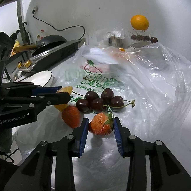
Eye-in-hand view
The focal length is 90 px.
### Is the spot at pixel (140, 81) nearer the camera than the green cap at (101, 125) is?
No

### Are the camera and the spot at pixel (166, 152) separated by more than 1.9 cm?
Yes

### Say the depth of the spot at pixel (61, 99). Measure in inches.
5.1

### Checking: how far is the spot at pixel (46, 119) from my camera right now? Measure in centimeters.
17.6

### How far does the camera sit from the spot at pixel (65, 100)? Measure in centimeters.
13.6

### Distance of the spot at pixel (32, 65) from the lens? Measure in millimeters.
306

